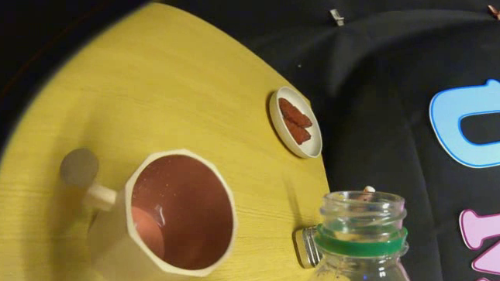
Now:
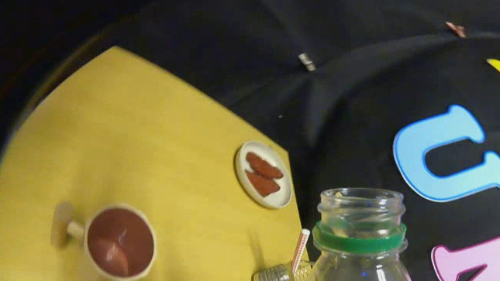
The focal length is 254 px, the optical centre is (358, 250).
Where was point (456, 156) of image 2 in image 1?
[491, 127]
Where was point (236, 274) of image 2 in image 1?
[277, 232]
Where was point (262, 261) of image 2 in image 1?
[300, 216]
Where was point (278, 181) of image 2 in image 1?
[308, 129]
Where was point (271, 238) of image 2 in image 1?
[306, 192]
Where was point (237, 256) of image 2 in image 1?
[277, 211]
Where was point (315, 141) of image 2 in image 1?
[337, 92]
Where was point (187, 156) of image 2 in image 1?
[217, 96]
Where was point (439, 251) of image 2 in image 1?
[467, 215]
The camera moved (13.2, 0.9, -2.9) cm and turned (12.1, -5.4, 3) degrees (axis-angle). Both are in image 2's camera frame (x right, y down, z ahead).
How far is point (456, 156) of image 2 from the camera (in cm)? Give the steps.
Match in image 1: (491, 127)
Lens distortion: too large to triangulate
Estimated depth ≈ 61.2 cm
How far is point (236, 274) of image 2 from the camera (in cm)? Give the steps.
Match in image 1: (277, 232)
Lens distortion: too large to triangulate
Estimated depth ≈ 42.2 cm
